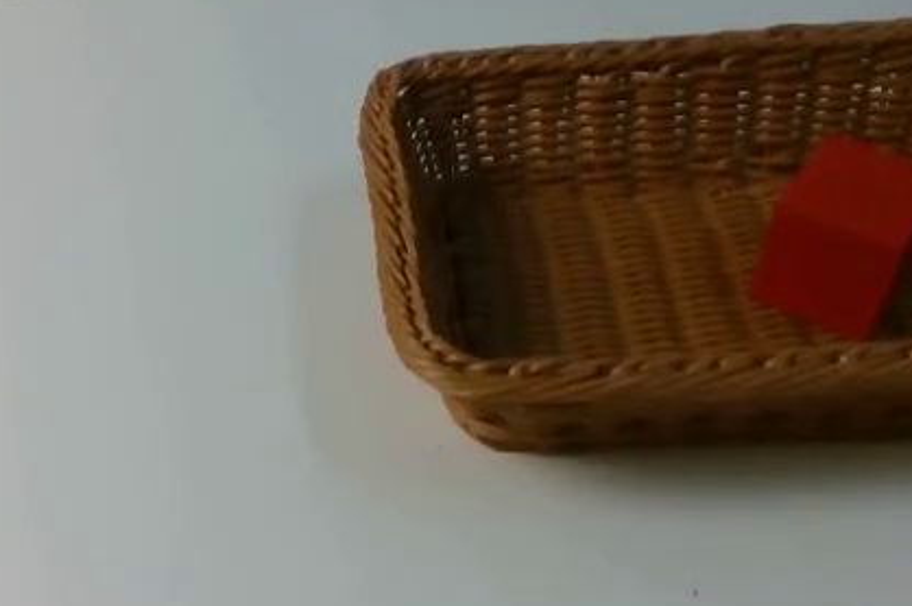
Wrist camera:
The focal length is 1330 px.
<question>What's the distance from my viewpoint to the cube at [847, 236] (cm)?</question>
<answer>approx. 51.2cm</answer>
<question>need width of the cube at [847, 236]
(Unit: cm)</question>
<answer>approx. 5.0cm</answer>
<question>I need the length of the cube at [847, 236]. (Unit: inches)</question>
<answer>approx. 2.9in</answer>
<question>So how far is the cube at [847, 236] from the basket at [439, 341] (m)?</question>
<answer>approx. 0.169m</answer>
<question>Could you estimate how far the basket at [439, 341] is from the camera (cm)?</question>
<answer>approx. 47.5cm</answer>
